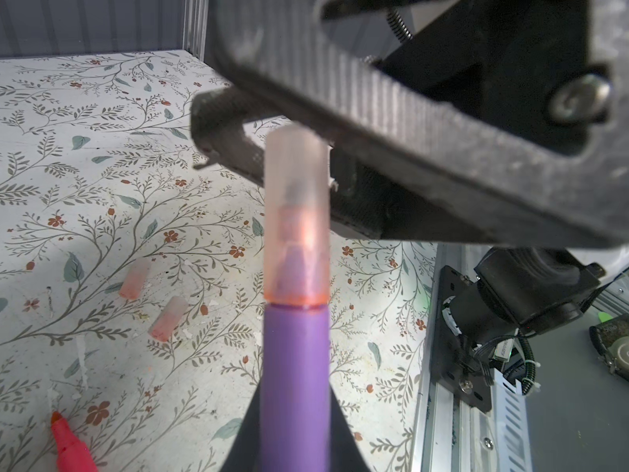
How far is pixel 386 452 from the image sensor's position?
24.3 cm

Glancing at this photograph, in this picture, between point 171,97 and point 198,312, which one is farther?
point 171,97

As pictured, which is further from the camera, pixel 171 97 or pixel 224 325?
pixel 171 97

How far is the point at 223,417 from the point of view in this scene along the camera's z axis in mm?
206

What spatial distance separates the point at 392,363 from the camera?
0.998 feet

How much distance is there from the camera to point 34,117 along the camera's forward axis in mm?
312

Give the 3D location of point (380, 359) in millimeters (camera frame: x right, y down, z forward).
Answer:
(72, 128, 301)

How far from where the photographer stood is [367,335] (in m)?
0.314

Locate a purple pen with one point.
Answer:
(296,368)

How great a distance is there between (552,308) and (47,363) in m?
0.433

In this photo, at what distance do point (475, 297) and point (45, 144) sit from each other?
1.813 feet

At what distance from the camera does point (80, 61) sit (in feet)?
1.396

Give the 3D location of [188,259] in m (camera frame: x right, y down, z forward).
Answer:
(-0.139, 0.024, 0.278)

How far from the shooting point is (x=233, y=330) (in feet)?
0.828

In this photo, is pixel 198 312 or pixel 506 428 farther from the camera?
pixel 506 428

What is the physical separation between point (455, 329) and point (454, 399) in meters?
0.081

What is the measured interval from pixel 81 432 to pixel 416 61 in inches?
10.77

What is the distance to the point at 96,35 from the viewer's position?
481 mm
